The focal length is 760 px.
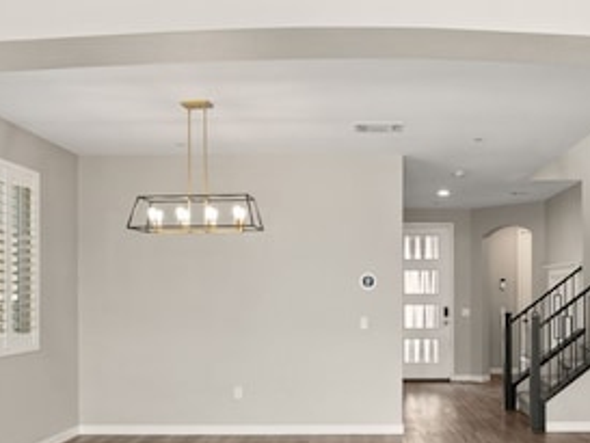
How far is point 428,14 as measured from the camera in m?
3.29

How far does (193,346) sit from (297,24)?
5142 millimetres

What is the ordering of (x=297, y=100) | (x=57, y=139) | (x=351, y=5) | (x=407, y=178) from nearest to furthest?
(x=351, y=5) → (x=297, y=100) → (x=57, y=139) → (x=407, y=178)

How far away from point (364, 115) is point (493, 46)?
280cm

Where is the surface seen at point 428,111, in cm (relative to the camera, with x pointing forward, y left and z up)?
(609, -108, 87)

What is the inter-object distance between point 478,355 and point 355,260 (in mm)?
5860

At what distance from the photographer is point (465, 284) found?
42.0 feet

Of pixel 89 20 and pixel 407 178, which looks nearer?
pixel 89 20

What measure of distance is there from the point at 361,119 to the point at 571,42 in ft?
10.2

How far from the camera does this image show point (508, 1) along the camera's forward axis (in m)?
3.28

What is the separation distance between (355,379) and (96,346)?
2.70 m

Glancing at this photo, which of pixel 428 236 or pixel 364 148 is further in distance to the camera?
pixel 428 236

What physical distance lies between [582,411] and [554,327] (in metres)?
3.54

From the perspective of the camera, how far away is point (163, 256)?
7.99 meters

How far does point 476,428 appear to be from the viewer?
25.6 feet

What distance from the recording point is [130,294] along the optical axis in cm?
797

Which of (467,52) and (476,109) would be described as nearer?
(467,52)

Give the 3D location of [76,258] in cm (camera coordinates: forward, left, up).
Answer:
(805, 222, -40)

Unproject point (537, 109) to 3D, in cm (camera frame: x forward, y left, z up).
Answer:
(595, -192, 88)

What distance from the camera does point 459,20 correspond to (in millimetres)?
3276

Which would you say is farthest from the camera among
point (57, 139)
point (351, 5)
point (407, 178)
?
point (407, 178)

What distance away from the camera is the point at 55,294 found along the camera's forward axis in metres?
7.47

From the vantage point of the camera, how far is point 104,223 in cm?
807
